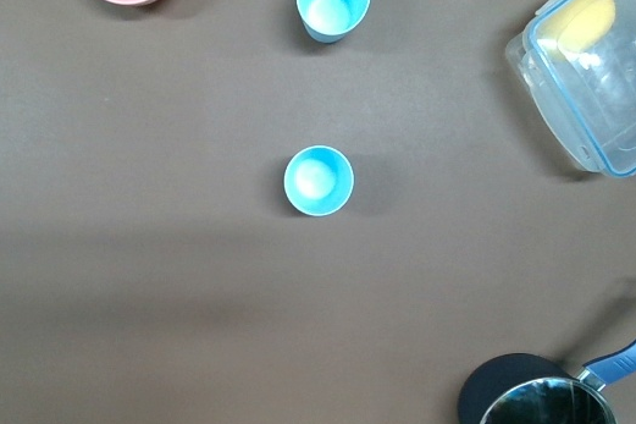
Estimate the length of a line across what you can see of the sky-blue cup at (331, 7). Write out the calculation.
Actual size ≈ 7.5 cm
Edges: (298, 7), (368, 7)
Size in the image = 368 - 298 = 70 px
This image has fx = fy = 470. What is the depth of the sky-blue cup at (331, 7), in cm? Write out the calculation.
Depth = focal length · actual size / size in the image = 470 · 7.5 / 70 = 50.4 cm
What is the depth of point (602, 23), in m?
0.500
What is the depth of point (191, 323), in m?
0.651
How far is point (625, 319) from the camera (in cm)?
62.4
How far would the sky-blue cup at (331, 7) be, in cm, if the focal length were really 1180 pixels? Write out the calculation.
Depth = focal length · actual size / size in the image = 1180 · 7.5 / 70 = 126.4 cm
